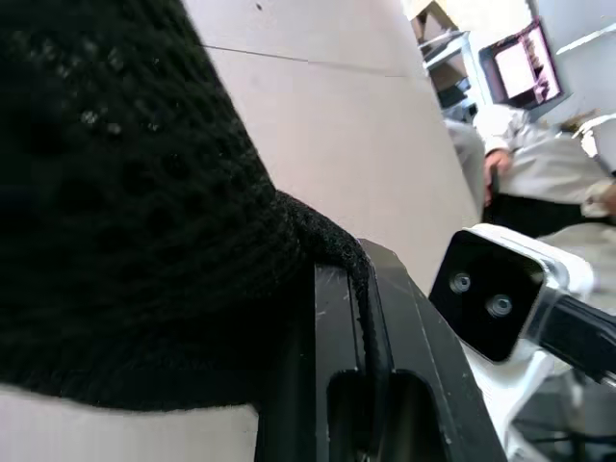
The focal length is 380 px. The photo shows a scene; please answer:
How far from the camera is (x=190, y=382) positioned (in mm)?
73

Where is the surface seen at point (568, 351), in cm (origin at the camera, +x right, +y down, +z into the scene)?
(8.1, 3.8, 11.8)

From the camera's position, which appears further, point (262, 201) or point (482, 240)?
point (482, 240)

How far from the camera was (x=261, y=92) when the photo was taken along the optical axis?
0.27m

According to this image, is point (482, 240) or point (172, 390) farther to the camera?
point (482, 240)

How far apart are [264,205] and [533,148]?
1.13 meters

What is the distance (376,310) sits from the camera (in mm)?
64

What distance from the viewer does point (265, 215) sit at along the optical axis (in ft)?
0.21

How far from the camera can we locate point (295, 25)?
33.3 cm

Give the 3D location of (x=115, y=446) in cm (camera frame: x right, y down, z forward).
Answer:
(-7.2, 8.0, 13.9)

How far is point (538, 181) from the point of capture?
0.95 m

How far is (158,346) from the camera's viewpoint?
6.9 centimetres

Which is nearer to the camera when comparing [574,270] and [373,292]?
[373,292]

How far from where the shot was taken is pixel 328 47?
0.37 metres

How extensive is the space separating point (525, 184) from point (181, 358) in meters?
1.07

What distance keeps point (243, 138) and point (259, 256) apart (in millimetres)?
20
